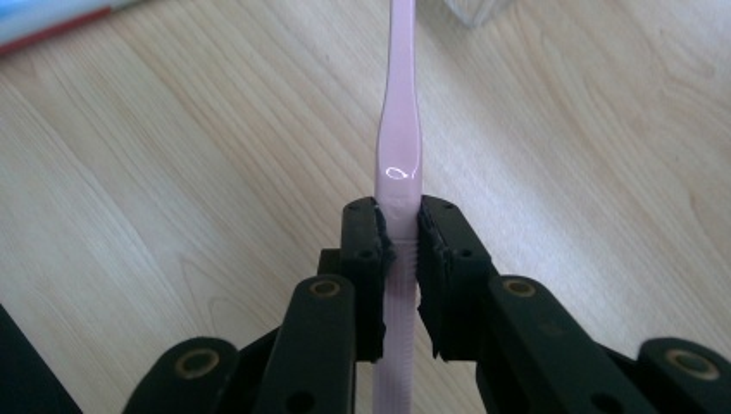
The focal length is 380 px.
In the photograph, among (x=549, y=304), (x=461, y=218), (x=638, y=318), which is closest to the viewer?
(x=549, y=304)

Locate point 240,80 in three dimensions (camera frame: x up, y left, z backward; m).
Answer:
(0.072, 0.071, -0.214)

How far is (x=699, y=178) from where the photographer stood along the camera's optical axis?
0.197 m

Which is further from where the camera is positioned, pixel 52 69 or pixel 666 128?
pixel 52 69

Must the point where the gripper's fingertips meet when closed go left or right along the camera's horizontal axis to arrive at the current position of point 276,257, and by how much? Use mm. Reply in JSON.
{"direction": "left", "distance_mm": 58}

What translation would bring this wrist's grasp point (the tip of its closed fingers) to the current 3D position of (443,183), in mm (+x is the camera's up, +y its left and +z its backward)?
(19, -34, -92)

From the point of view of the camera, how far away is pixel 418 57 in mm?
208

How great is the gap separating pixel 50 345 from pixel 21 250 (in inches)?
2.29

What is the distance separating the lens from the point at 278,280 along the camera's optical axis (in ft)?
0.683

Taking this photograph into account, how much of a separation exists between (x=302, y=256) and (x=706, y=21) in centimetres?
25.1

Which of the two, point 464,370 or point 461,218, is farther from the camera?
point 464,370

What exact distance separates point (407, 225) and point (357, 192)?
4.34 inches

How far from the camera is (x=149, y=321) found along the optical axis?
0.695 ft

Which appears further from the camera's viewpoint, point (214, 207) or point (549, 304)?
point (214, 207)

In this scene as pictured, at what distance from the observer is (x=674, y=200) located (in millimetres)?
197

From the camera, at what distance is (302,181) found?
20.9cm

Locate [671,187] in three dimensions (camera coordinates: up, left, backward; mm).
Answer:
(10, -163, -198)

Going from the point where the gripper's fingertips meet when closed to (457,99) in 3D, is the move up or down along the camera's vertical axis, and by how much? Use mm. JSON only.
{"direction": "up", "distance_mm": 66}

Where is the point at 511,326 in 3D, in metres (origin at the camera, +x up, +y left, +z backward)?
(-0.020, -0.024, -0.062)

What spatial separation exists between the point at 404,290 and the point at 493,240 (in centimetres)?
11.6

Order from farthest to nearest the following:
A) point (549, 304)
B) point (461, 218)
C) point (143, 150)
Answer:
point (143, 150) > point (461, 218) > point (549, 304)

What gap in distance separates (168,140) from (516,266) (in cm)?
20.8

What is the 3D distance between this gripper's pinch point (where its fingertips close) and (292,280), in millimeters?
113

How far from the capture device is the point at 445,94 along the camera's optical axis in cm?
20.7

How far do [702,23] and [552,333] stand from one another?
0.238 m

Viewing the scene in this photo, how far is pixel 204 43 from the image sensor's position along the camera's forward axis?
216mm

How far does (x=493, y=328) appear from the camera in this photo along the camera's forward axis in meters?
0.069
